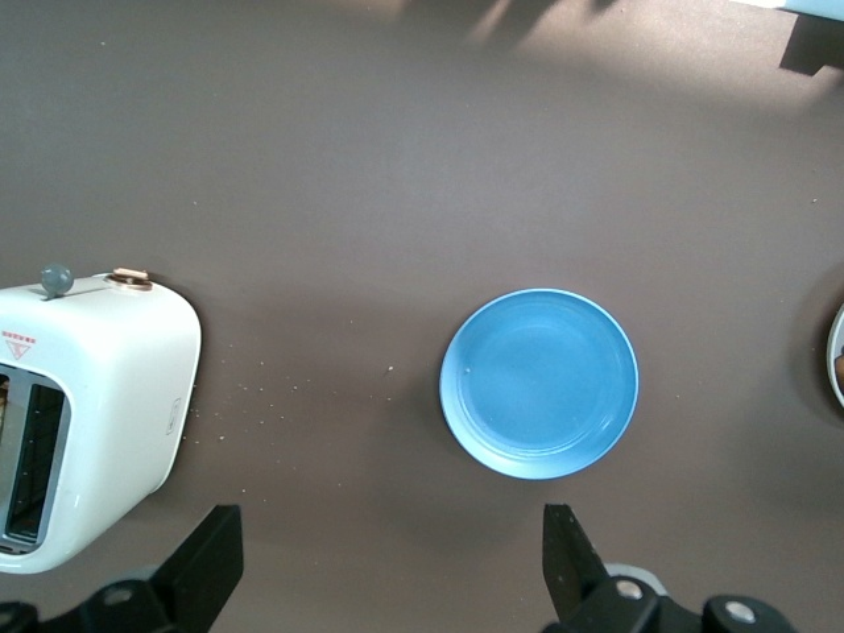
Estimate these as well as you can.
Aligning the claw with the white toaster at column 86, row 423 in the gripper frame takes 9.6 inches to the left and 1.3 inches down.
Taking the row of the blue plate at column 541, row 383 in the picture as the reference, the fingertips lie below it.
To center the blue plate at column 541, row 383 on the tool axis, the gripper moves 5.1 inches to the right and 1.3 inches down.
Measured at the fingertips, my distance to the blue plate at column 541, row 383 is 15.4 inches.
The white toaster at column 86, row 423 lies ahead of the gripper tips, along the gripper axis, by 8.3 inches.
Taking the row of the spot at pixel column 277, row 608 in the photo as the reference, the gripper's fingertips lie above it.
